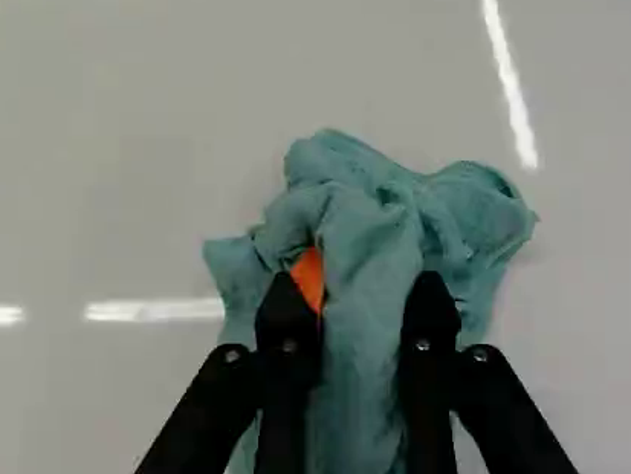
<question>For this image, determine the depth of the soft green towel at (362,207). Use inches. Roughly is fine.</question>
<answer>7</answer>
<question>For this image, determine the depth of the spot at pixel (477,158). Use inches. Roughly is fine.</question>
<answer>9</answer>
<question>For this image, determine the depth of the spot at pixel (411,430). Use inches. Roughly is fine.</question>
<answer>4</answer>
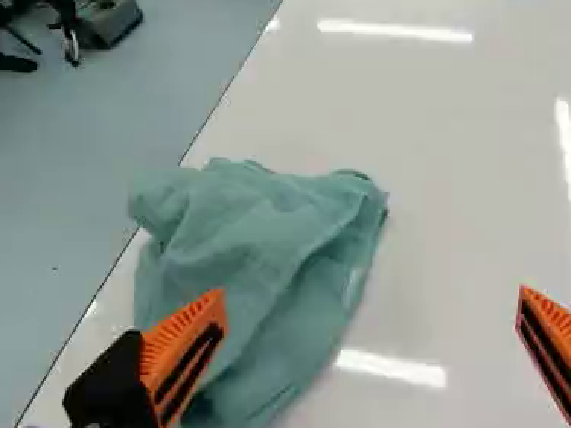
<question>For this image, determine the depth of the spot at pixel (230,223). Use inches. Roughly is fine.</question>
<answer>10</answer>
<question>For this image, determine the depth of the table at (475,175). Use inches. Roughly is fine.</question>
<answer>13</answer>
<question>For this image, determine the depth of the spot at pixel (227,58). Use inches. Roughly is fine.</question>
<answer>80</answer>
